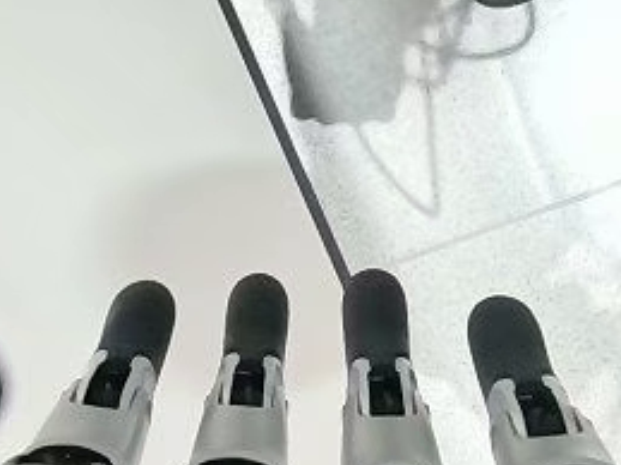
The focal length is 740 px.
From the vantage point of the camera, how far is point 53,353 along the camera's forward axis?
0.257 meters

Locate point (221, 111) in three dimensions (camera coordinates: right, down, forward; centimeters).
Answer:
(-5.6, -7.5, 46.9)

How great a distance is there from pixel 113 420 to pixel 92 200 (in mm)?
222

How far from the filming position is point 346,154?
607 mm

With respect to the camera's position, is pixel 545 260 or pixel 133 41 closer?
pixel 133 41

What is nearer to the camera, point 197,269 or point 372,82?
point 197,269

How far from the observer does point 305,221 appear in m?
0.523

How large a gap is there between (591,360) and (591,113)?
0.608ft

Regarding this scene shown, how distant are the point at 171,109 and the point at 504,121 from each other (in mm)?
278

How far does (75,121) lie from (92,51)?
0.051m

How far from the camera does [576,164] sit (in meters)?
0.572

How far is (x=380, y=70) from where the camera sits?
592 mm

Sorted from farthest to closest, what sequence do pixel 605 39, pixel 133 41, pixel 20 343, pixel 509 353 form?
pixel 605 39 > pixel 133 41 > pixel 20 343 > pixel 509 353

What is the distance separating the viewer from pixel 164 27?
43.9 centimetres

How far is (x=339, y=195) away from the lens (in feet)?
2.014

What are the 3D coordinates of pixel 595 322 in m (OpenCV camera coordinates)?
(0.214, 0.069, 0.587)

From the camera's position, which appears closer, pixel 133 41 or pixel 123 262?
pixel 123 262

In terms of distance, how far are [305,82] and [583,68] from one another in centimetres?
20.2

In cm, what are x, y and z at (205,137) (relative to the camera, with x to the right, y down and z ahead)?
(-6.1, -5.4, 43.3)

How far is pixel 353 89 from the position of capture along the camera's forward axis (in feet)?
1.965

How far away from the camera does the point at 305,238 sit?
1.673 ft

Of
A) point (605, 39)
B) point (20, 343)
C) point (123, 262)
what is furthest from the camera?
point (605, 39)

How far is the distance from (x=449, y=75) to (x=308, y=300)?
219 mm
